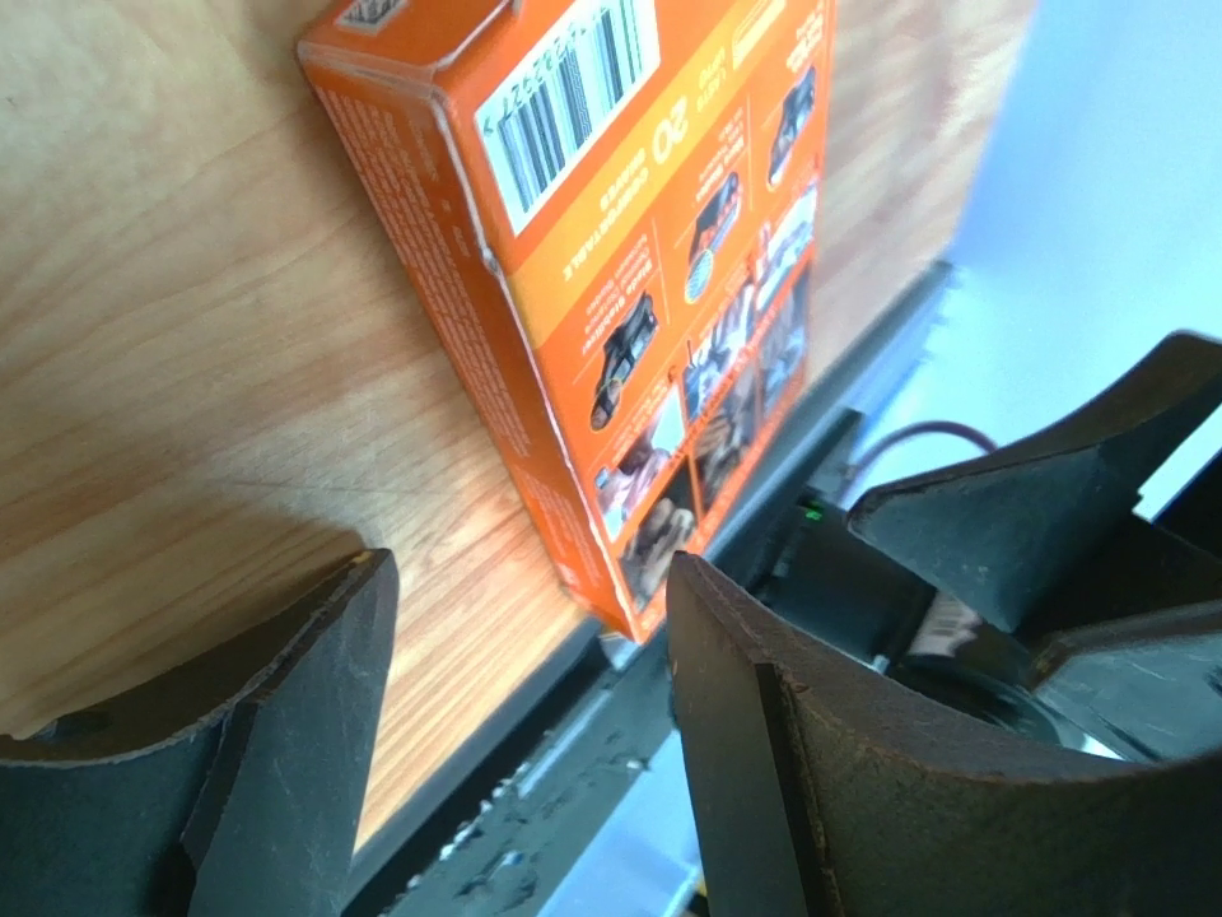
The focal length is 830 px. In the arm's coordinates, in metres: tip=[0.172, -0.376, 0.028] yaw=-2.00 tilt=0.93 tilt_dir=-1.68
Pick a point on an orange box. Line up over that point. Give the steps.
Orange box: at (584, 135)
Where the gripper would land: (432, 519)
Gap right in the image ≈ 0.007 m
Gap up in the image ≈ 0.075 m
Image right, in the arm's axes = (cos(yaw), sin(yaw)) = (cos(-2.00), sin(-2.00)) = (-0.416, -0.909)
Image up, in the arm's axes = (-sin(yaw), cos(yaw)) = (0.909, -0.416)
Move = gap right · image right + gap up · image up = 0.007 · (-0.416, -0.909) + 0.075 · (0.909, -0.416) = (0.065, -0.038) m
Goal = tip + move = (0.172, -0.376) + (0.065, -0.038) = (0.237, -0.414) m
Length of the move = √(0.065² + (-0.038)²) = 0.075 m
Lined up to begin with (within 0.02 m)? 0.075 ≥ 0.02, so no
